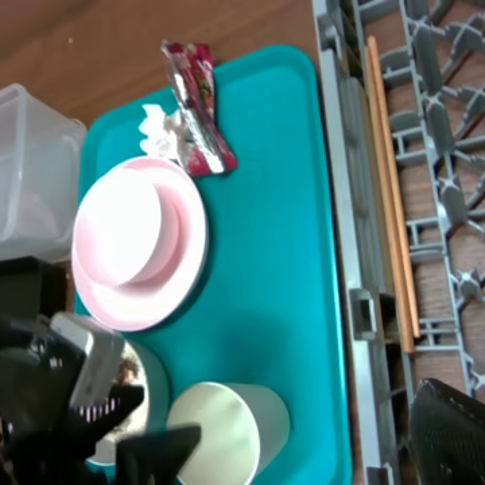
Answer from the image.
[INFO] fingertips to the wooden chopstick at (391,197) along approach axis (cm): 23.3
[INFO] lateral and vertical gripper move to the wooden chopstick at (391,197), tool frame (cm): right: 13.8, down: 3.3
